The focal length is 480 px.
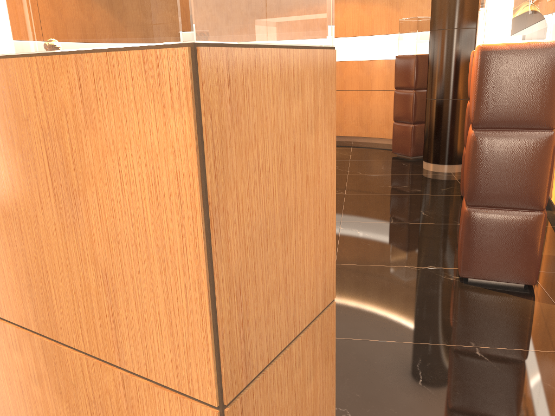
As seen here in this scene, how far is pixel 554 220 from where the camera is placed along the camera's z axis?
4316mm

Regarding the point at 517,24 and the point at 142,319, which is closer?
the point at 142,319

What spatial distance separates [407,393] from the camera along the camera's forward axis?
84.3 inches

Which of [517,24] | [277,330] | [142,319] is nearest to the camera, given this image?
[142,319]

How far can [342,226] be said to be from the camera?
4348mm

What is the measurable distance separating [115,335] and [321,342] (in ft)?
1.36

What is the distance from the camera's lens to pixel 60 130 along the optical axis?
28.8 inches

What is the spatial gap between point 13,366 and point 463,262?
2759 millimetres

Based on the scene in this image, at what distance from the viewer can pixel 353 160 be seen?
287 inches

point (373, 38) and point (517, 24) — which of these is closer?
point (517, 24)

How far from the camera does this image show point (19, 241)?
0.88m

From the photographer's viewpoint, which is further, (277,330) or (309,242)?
(309,242)

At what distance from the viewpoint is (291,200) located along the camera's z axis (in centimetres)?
81

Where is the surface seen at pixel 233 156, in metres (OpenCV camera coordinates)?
(-0.06, -0.07, 0.66)

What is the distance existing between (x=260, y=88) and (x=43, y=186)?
0.40 m

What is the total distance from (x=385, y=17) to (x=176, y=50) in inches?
325

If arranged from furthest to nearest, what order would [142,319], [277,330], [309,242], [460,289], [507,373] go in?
[460,289] → [507,373] → [309,242] → [277,330] → [142,319]

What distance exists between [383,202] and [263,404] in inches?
174

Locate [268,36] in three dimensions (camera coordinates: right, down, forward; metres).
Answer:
(-0.01, -0.25, 0.70)

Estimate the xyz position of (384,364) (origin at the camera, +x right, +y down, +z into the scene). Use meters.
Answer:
(0.52, 0.77, 2.35)

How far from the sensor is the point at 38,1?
2.27 feet

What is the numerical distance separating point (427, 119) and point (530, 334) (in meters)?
4.24

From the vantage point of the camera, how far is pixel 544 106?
272cm
